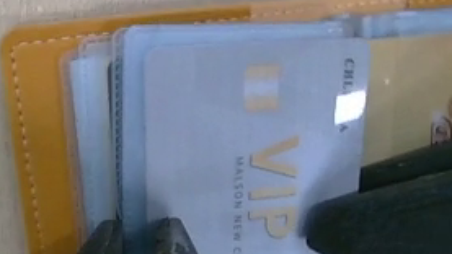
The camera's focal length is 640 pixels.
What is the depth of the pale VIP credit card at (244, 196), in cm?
16.3
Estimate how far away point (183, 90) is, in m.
0.14
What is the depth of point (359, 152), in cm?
15.9
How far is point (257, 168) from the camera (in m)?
0.15
